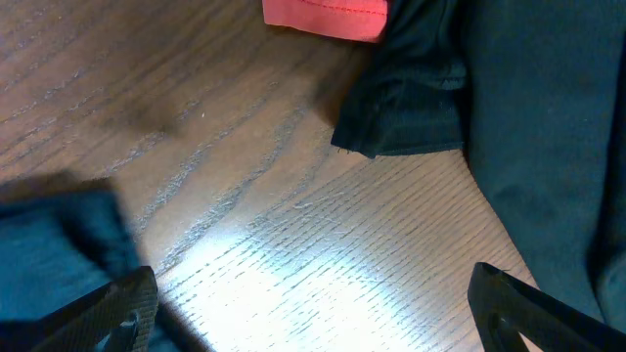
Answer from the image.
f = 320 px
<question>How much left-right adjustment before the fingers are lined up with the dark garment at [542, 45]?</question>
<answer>right 10.6 cm</answer>
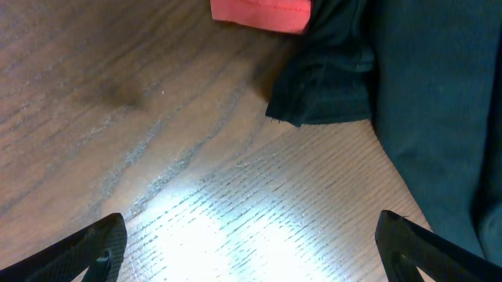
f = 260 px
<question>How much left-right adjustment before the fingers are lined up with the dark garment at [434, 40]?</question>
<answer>right 10.6 cm</answer>
